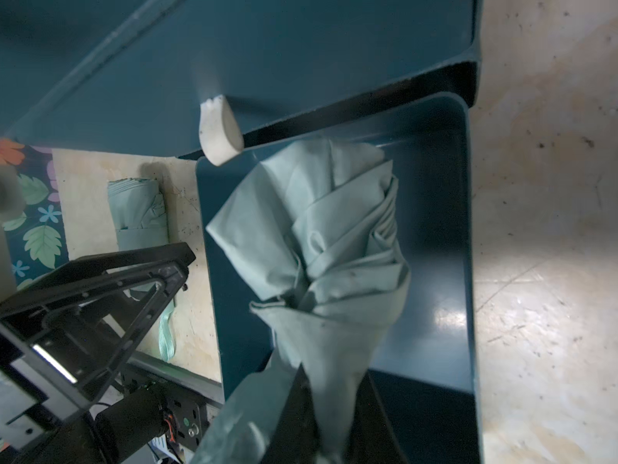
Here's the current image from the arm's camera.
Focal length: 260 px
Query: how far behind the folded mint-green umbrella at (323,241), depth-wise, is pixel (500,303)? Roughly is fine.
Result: Roughly 3 inches
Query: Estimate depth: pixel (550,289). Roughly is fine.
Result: Roughly 6 inches
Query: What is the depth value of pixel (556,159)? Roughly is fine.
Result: Roughly 5 inches
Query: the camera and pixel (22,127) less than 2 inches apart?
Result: No
